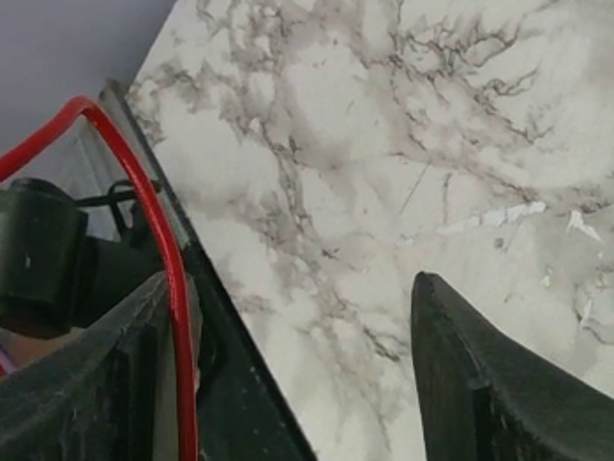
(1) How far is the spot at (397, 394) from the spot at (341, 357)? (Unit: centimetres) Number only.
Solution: 4.6
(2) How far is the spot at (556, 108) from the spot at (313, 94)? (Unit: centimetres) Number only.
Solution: 18.5
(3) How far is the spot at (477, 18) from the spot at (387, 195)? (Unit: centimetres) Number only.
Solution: 10.1
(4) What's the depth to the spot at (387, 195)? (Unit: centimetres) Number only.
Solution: 40.2
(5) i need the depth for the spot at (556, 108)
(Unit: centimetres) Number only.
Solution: 33.1
